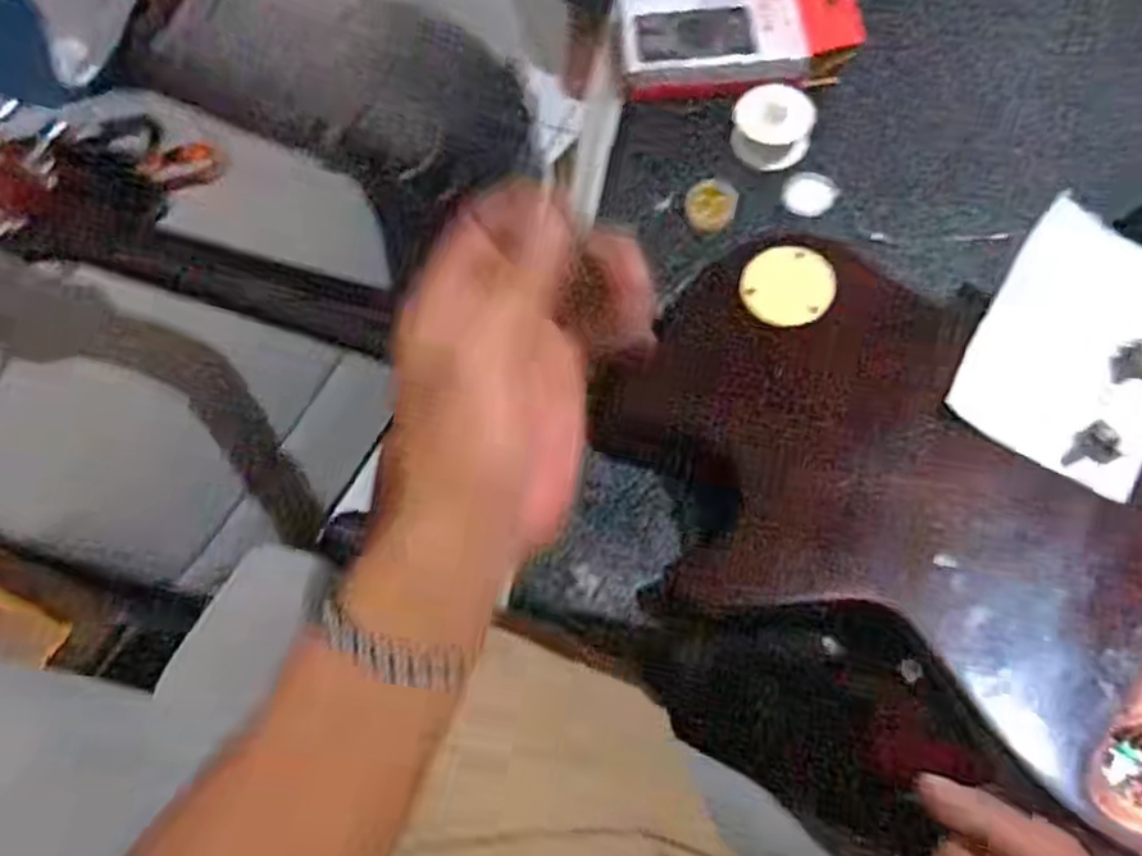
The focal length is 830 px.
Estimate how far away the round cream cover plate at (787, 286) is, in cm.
48.7
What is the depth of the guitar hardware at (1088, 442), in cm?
43.1
